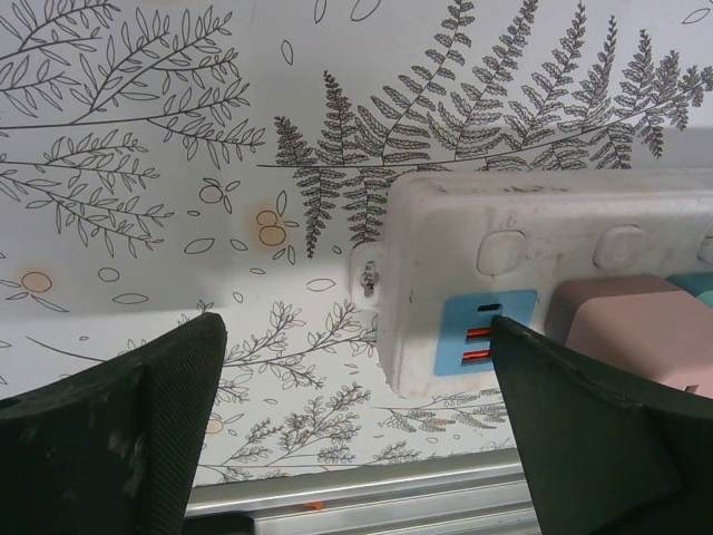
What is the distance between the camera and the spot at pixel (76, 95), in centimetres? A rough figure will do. ~12 cm
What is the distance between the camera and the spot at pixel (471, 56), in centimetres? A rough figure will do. ~13 cm
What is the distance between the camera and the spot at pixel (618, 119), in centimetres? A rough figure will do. ~15 cm
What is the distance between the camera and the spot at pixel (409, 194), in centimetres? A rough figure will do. ~13 cm
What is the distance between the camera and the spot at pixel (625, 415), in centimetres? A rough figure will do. ~7 cm
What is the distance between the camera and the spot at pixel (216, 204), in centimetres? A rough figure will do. ~14 cm
